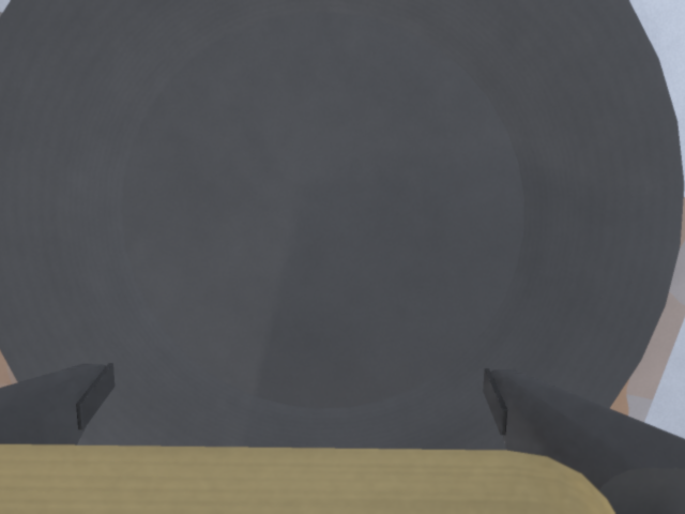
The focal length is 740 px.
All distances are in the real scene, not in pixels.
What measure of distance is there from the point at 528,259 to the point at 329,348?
0.09 meters

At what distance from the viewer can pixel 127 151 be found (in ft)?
0.91

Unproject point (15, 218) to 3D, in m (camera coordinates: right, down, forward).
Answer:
(-0.120, -0.014, 0.276)

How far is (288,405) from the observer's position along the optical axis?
11.85 inches

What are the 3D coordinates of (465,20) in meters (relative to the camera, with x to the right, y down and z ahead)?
(0.043, -0.083, 0.262)

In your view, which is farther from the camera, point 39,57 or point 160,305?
point 160,305

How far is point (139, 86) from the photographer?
0.27 metres

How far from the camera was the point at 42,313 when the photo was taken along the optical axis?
0.28 m

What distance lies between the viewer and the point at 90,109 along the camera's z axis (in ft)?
0.88

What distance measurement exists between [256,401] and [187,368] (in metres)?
0.03

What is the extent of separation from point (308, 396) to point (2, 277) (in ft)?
0.41

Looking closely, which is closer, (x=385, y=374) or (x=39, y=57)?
(x=39, y=57)

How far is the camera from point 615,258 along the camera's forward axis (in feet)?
0.91

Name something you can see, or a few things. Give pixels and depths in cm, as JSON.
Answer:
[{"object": "plate", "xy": [320, 210], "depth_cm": 28.2}]

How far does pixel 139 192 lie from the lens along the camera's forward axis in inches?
11.08

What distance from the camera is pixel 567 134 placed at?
0.881 feet

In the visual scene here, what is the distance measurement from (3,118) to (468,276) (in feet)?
0.59
